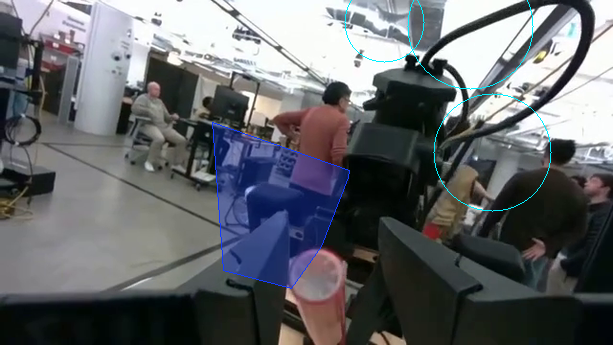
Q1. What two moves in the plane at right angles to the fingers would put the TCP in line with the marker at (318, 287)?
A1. 0.007 meters to the left; 0.010 meters down.

